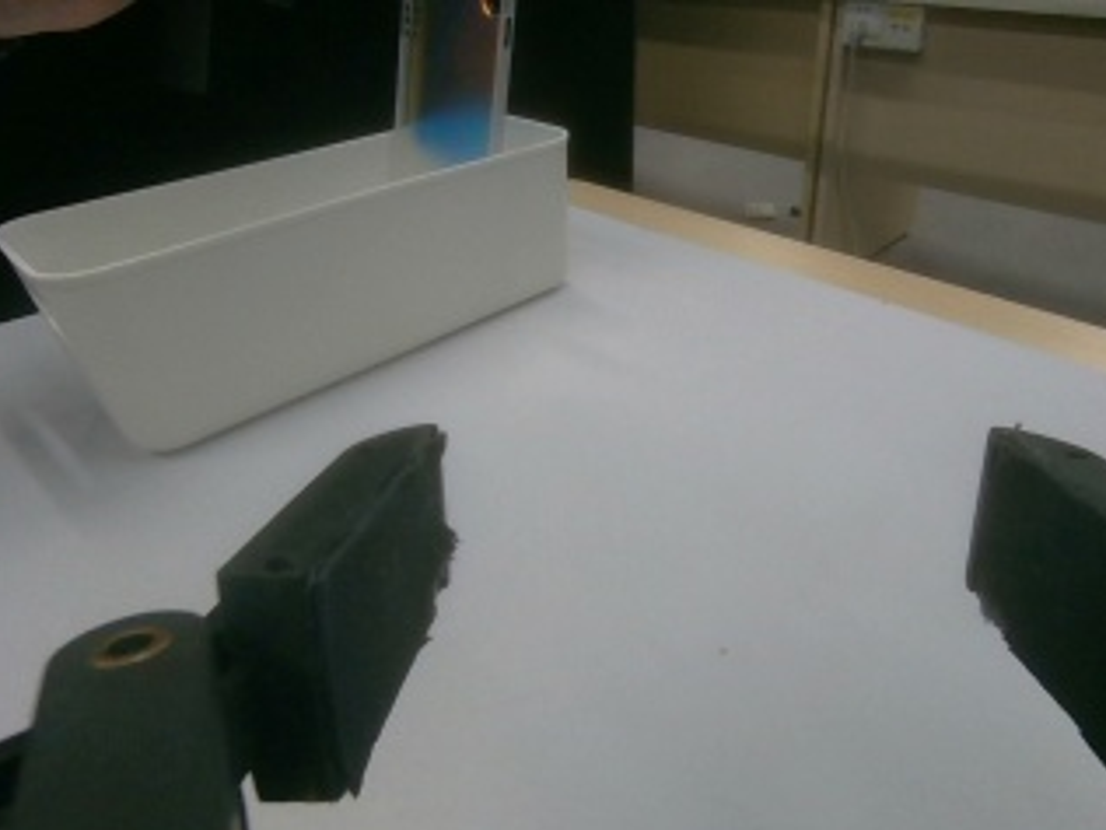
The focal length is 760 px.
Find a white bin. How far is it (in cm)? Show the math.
Location: (302, 281)
Edges: (61, 341), (566, 222)
Apparent size = sqrt((566 - 61)^2 + (341 - 222)^2) = 519 px
Physical size: about 25.9 cm
Depth = focal length * physical size / apparent size = 760 * 25.9 / 519 = 37.9 cm
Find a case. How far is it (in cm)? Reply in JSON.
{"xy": [456, 68], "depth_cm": 42.8}
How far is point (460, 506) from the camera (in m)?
0.32
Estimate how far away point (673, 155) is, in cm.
237.5
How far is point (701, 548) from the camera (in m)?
0.30
